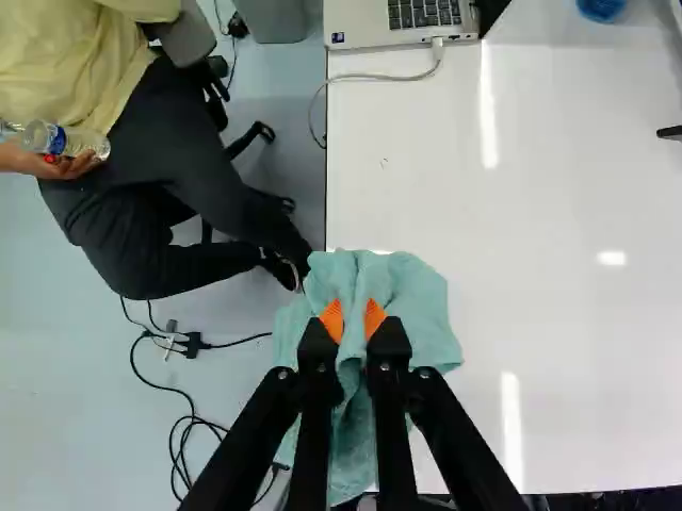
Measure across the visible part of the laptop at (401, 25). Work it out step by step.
True size ≈ 23.6 cm
Endpoints: (324, 25), (491, 25)
Apparent size = 491 - 324 = 167 px
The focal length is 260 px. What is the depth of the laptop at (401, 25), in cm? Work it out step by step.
Depth = focal length · true size / apparent size = 260 · 23.6 / 167 = 36.7 cm
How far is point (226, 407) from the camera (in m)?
1.07
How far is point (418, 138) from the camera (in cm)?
34.5
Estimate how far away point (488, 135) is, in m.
0.34
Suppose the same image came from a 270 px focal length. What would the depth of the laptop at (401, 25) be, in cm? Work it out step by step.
Depth = focal length · true size / apparent size = 270 · 23.6 / 167 = 38.2 cm
